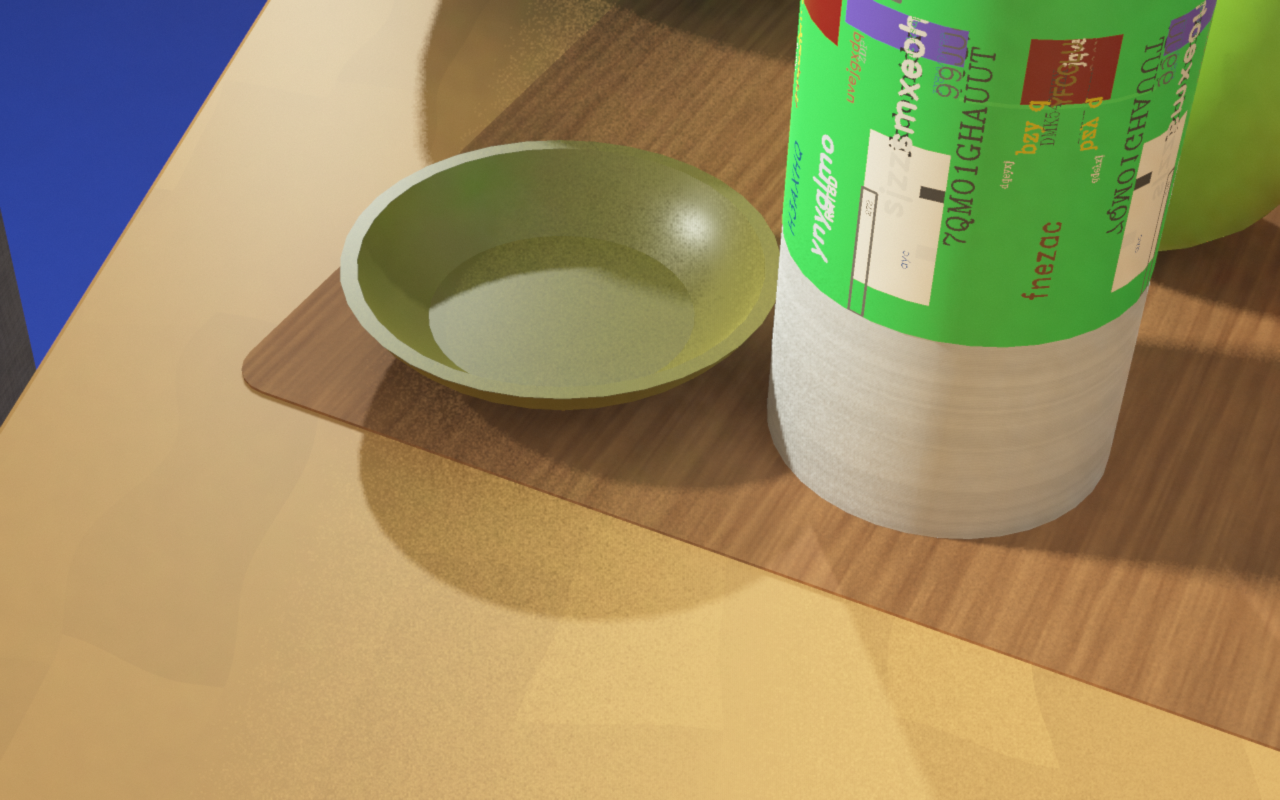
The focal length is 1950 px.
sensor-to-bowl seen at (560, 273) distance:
36.8 cm
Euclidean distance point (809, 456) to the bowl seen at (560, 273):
6.9 cm
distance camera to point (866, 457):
31.6 cm
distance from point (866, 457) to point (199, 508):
11.0 cm
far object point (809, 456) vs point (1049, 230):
point (809, 456)
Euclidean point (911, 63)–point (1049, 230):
3.3 cm
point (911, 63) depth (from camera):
27.0 cm
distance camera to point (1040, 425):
30.8 cm
